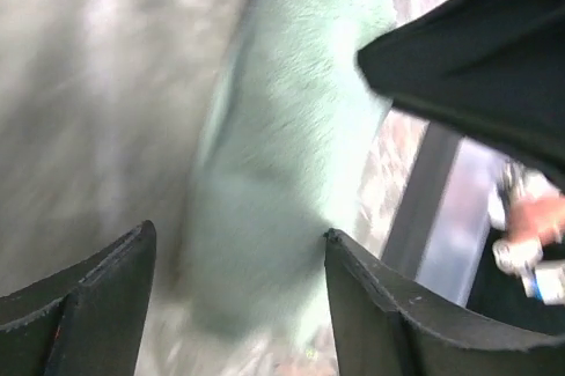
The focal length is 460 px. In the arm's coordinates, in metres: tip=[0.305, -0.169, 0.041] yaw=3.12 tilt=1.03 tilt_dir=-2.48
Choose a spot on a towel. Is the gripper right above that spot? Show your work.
Towel: pixel (296, 117)
Going straight down, the gripper lands at: (205, 226)
Gap right in the image ~ 0.026 m
Gap up in the image ~ 0.037 m
Image right, in the arm's axes = (cos(yaw), sin(yaw)) = (cos(3.12), sin(3.12)) = (-1.000, 0.022)
Image up, in the arm's axes = (-sin(yaw), cos(yaw)) = (-0.022, -1.000)
Move = gap right * image right + gap up * image up = 0.026 * (-1.000, 0.022) + 0.037 * (-0.022, -1.000) = (-0.027, -0.036) m
Goal = tip + move = (0.305, -0.169) + (-0.027, -0.036) = (0.278, -0.205) m
Length of the move = sqrt((-0.027)**2 + (-0.036)**2) = 0.045 m
Lined up (within 0.02 m)? 0.045 >= 0.02, so no
